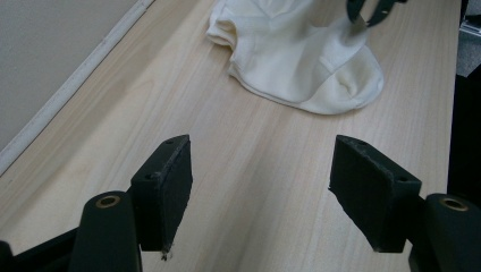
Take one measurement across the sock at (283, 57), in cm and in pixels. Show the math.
Actual span: about 12.2 cm
Opposite edges: (230, 57), (374, 57)
Apparent span = 374 - 230 = 144 px
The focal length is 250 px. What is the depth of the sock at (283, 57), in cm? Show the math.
Distance from the camera = focal length * actual span / apparent span = 250 * 12.2 / 144 = 21.2 cm
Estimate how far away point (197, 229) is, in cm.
15.8
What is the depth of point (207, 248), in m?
0.154
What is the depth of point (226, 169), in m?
0.174
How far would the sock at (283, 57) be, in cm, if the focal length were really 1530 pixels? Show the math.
Distance from the camera = focal length * actual span / apparent span = 1530 * 12.2 / 144 = 129.6 cm
